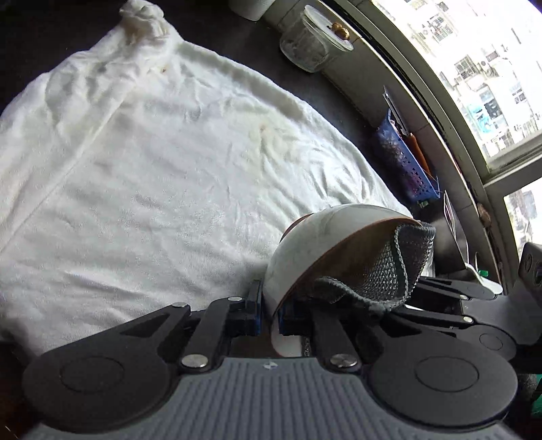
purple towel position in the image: Purple towel not found.
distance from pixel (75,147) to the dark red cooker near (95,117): Not in the image.
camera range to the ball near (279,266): Ball not visible.
